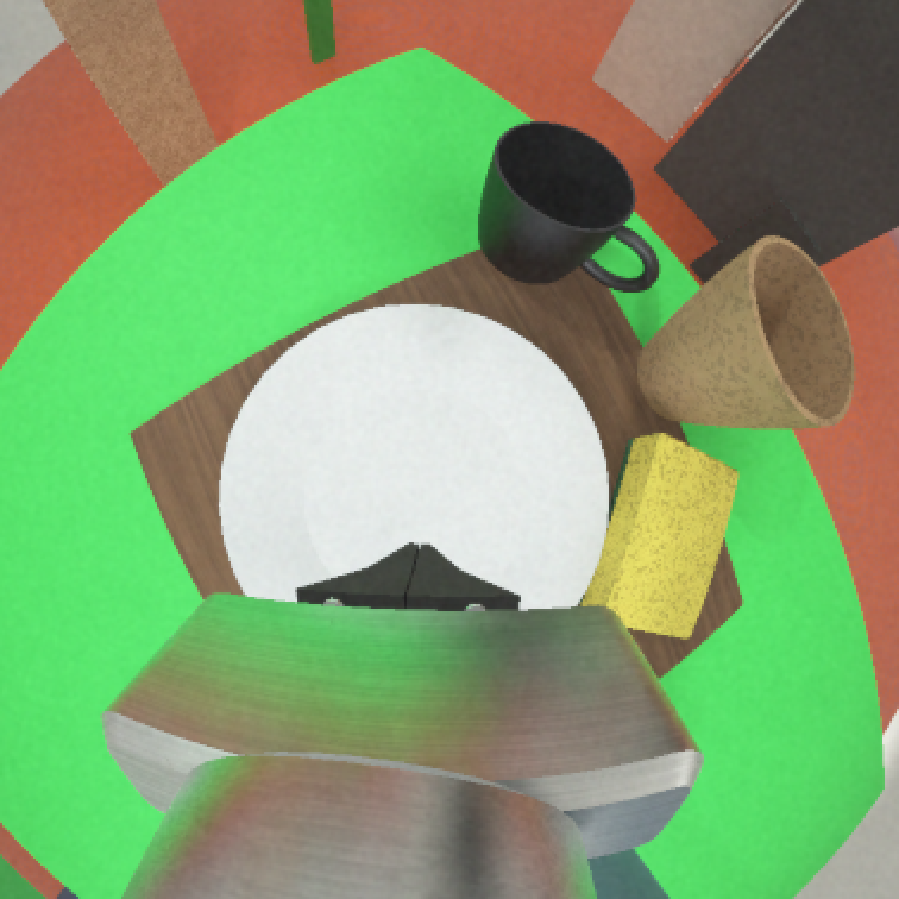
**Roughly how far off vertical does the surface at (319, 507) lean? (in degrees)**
90

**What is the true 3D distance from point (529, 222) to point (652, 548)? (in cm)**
18.6

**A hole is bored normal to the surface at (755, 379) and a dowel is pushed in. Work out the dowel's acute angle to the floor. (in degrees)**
3

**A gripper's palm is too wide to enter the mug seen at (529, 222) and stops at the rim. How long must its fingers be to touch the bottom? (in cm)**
6.7

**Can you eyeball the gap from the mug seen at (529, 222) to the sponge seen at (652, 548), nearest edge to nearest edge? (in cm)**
8.7

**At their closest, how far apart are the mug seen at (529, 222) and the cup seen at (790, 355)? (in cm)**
2.1

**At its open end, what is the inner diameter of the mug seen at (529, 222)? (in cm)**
7.8

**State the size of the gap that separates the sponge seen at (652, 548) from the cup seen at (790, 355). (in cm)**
1.6

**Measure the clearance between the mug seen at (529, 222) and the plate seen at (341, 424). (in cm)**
3.8

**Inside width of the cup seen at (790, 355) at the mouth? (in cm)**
8.9

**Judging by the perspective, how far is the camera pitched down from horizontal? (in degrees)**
82

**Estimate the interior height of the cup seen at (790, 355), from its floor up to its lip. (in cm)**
11.7

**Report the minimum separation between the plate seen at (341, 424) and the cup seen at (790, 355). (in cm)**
4.8

